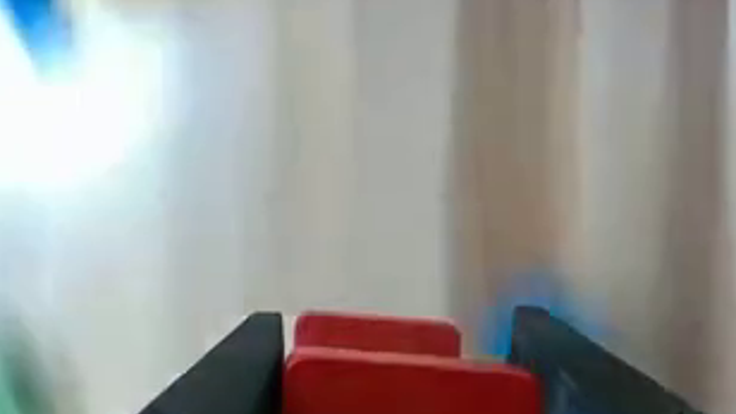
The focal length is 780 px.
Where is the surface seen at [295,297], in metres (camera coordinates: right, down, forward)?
(-0.028, 0.035, 0.298)

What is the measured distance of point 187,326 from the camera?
12.63 inches

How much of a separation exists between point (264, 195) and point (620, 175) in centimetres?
13.6

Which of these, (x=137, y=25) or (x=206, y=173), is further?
(x=137, y=25)

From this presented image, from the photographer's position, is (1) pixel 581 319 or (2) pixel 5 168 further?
(2) pixel 5 168

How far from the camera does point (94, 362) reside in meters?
0.34

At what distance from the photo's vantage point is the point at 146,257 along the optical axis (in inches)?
13.19

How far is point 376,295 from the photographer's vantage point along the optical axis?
282 millimetres

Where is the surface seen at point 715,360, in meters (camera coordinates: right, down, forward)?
(0.101, 0.045, 0.229)

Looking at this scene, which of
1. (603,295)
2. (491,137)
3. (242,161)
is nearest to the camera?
(603,295)

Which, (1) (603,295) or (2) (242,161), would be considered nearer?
(1) (603,295)

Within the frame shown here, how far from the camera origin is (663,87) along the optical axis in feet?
0.80

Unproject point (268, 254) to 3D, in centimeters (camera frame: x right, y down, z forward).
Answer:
(-4.0, 1.9, 30.5)

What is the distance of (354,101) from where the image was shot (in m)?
0.29

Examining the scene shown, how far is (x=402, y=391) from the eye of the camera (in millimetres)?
86

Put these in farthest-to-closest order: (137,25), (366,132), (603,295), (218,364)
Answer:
(137,25) > (366,132) > (603,295) > (218,364)

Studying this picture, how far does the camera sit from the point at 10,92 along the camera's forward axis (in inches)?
15.30

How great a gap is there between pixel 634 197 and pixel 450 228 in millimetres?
61

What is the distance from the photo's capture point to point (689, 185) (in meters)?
0.24

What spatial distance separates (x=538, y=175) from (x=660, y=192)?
0.04m

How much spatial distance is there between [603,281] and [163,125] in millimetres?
197

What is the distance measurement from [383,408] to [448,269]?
186 millimetres

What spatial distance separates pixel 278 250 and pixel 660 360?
143mm
